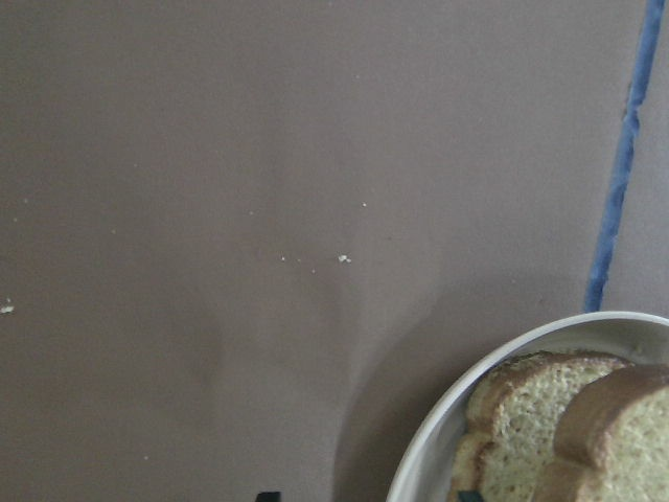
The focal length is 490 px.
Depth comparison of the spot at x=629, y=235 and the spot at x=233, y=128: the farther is the spot at x=629, y=235.
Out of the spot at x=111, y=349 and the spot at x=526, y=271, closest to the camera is the spot at x=111, y=349.
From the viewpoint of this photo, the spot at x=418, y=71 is 20.5 cm away.
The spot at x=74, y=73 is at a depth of 17.7 cm.
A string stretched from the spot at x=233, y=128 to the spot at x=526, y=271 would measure 14.1 cm.
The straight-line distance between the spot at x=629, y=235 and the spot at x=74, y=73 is 24.8 cm.
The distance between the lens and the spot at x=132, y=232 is 18.4 cm.
